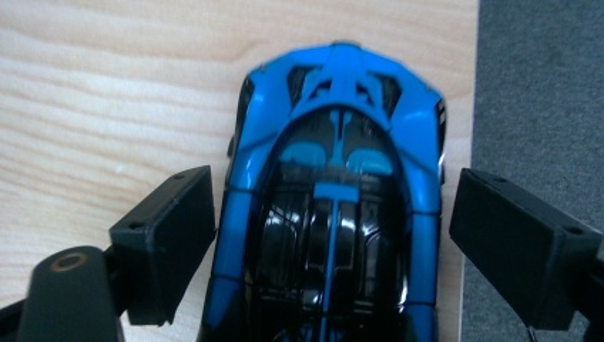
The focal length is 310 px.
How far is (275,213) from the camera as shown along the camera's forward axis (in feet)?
0.24

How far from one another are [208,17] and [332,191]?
0.359 feet

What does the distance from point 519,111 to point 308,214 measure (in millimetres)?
913

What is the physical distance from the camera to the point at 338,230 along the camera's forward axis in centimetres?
7.1

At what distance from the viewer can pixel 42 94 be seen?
5.04 inches

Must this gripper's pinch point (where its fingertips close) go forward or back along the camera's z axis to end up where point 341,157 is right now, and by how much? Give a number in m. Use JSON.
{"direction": "back", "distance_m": 0.035}

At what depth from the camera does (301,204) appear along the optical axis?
0.241 feet

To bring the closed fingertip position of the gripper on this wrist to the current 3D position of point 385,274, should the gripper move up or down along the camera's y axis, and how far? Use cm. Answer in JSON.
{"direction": "down", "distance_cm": 1.7}

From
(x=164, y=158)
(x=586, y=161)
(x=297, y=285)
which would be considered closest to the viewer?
(x=297, y=285)

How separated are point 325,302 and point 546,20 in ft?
3.72

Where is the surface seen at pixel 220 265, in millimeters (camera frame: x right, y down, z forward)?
(-19, 22, 71)

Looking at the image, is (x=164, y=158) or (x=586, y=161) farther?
(x=586, y=161)

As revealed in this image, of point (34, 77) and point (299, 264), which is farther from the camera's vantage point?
point (34, 77)

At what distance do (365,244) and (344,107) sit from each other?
35 mm

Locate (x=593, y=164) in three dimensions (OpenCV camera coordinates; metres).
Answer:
(0.698, -0.014, 0.736)

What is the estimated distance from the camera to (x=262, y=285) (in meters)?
0.07

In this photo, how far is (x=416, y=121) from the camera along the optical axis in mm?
79

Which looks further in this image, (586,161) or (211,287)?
(586,161)

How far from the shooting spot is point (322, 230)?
0.232ft

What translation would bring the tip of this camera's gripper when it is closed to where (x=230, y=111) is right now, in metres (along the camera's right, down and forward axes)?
(-0.038, -0.030, 0.012)

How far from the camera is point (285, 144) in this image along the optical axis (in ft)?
0.26

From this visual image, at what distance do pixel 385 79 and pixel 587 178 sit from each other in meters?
0.92

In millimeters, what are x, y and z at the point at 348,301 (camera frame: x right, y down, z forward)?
(10, 29, 69)

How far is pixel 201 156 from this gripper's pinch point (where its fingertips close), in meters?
0.05

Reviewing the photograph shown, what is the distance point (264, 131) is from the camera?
79 mm

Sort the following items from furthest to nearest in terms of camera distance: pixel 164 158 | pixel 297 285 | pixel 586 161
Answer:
pixel 586 161
pixel 164 158
pixel 297 285

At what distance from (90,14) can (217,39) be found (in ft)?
0.20
